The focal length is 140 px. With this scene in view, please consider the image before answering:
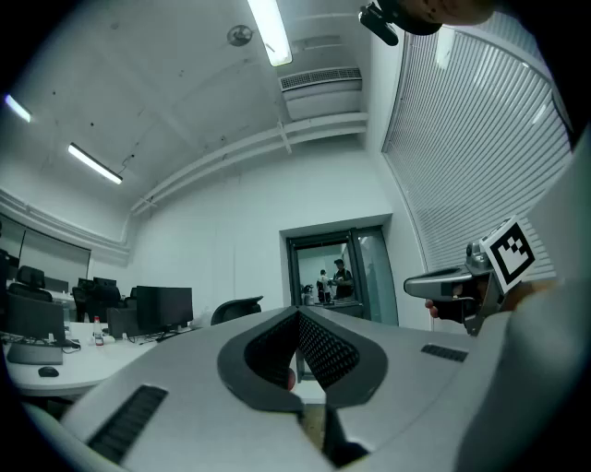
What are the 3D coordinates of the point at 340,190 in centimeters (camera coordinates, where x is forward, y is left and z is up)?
(143.3, -48.6, 50.5)

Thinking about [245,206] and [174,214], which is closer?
[245,206]

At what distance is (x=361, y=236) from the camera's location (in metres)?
1.58

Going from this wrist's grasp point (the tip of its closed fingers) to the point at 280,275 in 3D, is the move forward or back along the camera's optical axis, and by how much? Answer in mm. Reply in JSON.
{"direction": "forward", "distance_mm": 1205}

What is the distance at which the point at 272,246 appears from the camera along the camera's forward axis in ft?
4.67

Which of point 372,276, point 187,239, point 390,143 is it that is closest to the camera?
point 390,143

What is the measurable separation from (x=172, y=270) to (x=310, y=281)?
216.3cm

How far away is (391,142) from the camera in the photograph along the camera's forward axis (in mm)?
1003

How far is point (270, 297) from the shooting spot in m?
1.28

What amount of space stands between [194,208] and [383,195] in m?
2.72

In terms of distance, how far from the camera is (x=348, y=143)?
1615 millimetres

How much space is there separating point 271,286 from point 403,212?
4.642 ft

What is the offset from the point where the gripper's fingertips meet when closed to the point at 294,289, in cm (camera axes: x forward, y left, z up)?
(139.5, 2.5, -54.9)

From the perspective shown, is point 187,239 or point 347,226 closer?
point 347,226

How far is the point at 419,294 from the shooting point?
0.480 ft

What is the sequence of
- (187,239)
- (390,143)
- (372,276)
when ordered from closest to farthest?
(390,143) < (372,276) < (187,239)

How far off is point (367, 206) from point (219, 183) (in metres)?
2.15

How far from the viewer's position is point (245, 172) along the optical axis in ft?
6.25

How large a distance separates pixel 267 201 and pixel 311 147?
0.99m

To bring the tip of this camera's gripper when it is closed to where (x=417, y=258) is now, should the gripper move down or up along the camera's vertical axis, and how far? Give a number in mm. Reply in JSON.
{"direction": "down", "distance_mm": 130}

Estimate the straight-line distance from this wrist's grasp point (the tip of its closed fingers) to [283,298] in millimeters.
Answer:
1259

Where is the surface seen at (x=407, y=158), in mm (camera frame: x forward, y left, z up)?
(870, -921, 648)

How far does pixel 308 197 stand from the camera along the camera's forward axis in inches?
58.97

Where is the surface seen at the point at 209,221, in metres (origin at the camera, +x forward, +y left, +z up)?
(1.806, 1.240, 0.215)

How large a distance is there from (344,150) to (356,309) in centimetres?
191.9

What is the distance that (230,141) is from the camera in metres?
1.89
